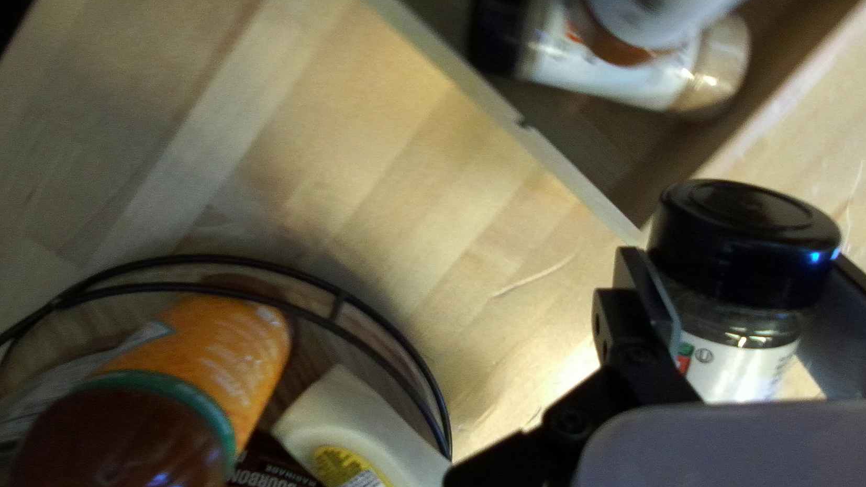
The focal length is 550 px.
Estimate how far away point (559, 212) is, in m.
0.29
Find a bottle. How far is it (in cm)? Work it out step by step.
Position in the image: (131, 447)
Edges: (81, 383), (235, 457)
Apparent size = sqrt((235 - 81)^2 + (457 - 383)^2) = 171 px
Physical size: about 5.0 cm
Depth = focal length * physical size / apparent size = 550 * 5.0 / 171 = 16.1 cm
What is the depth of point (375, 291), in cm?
29.2
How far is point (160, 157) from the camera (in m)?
0.26
